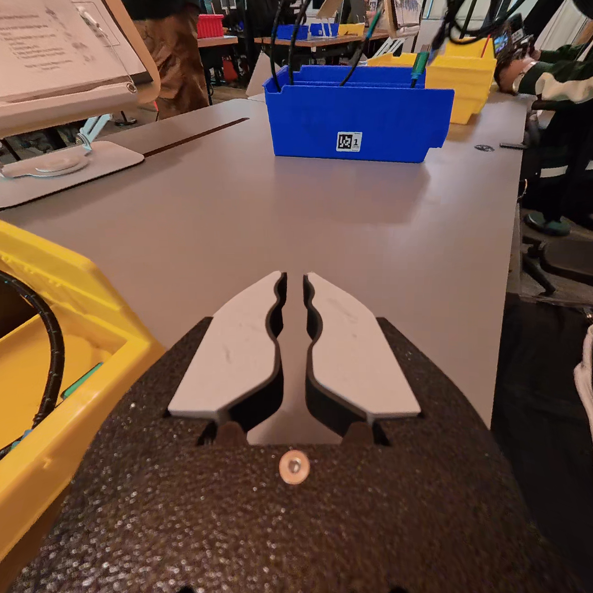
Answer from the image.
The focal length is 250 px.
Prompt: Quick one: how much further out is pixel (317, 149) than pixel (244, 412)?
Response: 372 mm

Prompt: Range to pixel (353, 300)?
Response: 103 mm

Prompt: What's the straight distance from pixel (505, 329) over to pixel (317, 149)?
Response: 391 mm

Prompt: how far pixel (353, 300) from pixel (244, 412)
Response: 60 mm

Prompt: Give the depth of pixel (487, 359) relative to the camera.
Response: 191 mm

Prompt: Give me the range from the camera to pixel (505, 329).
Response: 283 mm

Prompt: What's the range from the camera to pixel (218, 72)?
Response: 4610 mm

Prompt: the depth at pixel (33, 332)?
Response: 203 mm

